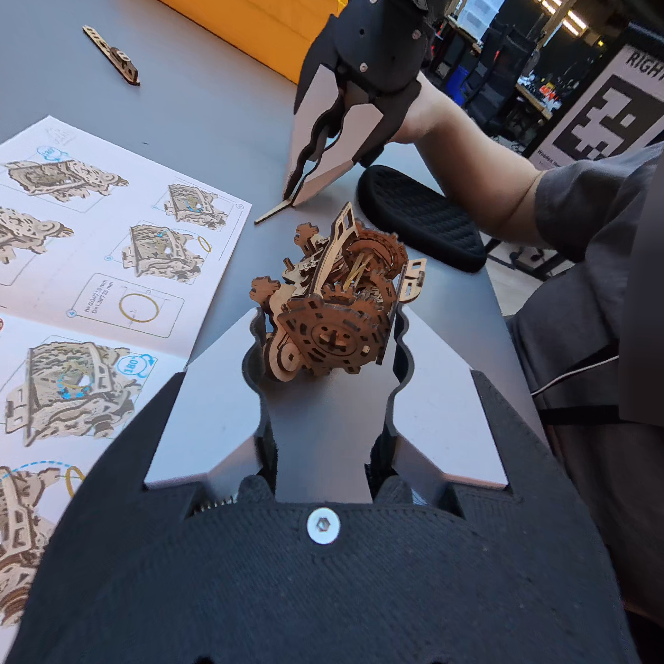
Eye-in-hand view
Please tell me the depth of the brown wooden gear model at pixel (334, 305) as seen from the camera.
Approximately 0.124 m.

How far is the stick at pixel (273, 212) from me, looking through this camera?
Approximately 0.247 m.

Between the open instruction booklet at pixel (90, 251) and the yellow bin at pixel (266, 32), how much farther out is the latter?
Approximately 0.216 m.

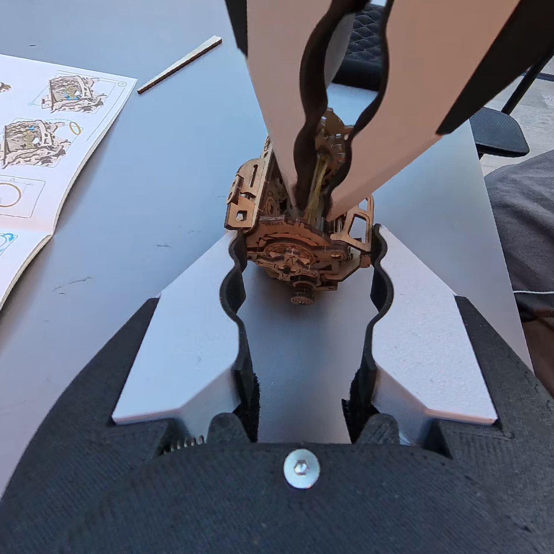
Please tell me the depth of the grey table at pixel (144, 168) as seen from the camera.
Approximately 0.222 m.

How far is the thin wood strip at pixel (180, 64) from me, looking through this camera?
Approximately 0.264 m.

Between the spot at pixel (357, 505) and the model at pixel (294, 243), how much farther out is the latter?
Approximately 0.087 m.

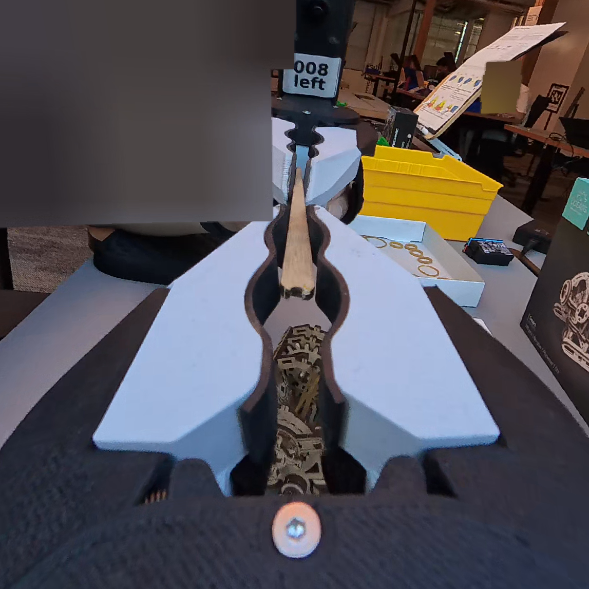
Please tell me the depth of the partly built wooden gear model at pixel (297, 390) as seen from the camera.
Approximately 0.257 m.

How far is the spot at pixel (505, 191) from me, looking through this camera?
Approximately 4.094 m.

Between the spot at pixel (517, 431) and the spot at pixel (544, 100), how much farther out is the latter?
Approximately 3.923 m.

